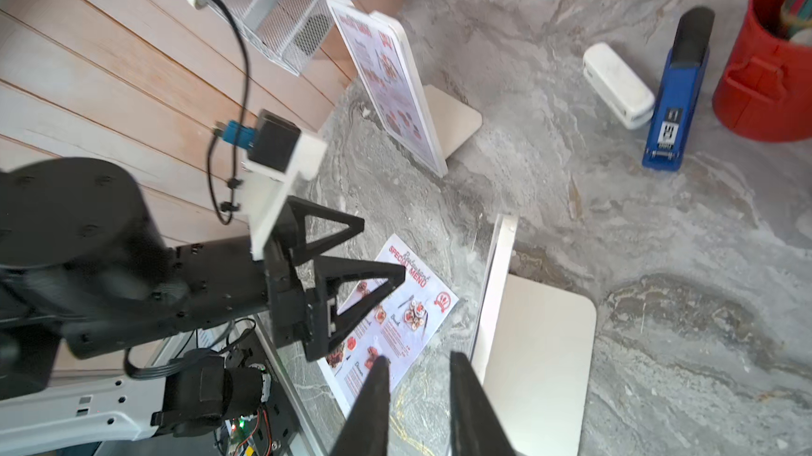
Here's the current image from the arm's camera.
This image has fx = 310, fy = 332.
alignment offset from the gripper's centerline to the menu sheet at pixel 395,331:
Left 0.039 meters, down 0.253 meters
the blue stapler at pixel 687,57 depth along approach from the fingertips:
0.275 meters
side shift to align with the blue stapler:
Right 0.262 meters
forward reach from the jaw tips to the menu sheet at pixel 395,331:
0.237 meters
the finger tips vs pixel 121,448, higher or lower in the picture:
Higher
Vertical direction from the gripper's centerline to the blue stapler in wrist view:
Up
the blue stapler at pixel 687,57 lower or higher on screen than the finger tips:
Higher
